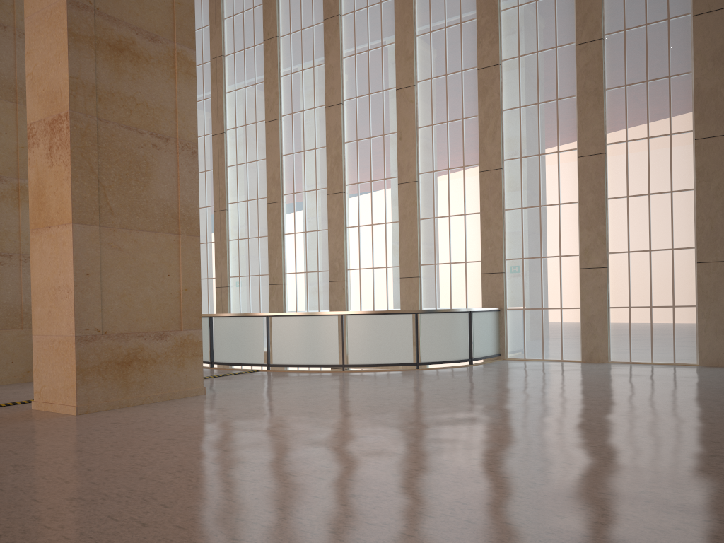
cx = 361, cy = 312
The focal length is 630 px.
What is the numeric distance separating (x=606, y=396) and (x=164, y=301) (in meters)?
9.21

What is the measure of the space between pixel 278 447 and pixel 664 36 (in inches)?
677

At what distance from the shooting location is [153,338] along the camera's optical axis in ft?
42.3

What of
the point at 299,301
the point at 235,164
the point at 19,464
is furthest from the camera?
the point at 235,164

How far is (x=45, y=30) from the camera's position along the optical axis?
11827mm

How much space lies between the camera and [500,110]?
21027mm

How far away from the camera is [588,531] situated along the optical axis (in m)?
5.10

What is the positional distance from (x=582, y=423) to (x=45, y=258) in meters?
10.1

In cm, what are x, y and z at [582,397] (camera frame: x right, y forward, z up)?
(434, 1232, -168)

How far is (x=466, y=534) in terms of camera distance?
510 cm

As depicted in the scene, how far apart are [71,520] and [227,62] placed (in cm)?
2656

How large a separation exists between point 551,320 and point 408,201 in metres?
6.79

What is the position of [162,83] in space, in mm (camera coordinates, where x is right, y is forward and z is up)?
(-4212, 13192, 4823)

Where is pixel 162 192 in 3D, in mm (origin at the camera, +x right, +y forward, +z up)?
(-4200, 13157, 2520)

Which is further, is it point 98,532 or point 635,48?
point 635,48

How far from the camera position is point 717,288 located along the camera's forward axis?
57.5ft

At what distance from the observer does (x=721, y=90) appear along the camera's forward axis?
17.4 m

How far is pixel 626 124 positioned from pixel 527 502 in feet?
53.6

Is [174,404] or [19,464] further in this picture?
[174,404]

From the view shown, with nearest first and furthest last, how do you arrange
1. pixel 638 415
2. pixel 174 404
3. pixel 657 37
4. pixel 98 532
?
pixel 98 532
pixel 638 415
pixel 174 404
pixel 657 37

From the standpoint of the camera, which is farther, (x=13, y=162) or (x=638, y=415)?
(x=13, y=162)

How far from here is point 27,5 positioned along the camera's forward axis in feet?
39.9

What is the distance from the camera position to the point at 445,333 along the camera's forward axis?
18.8m
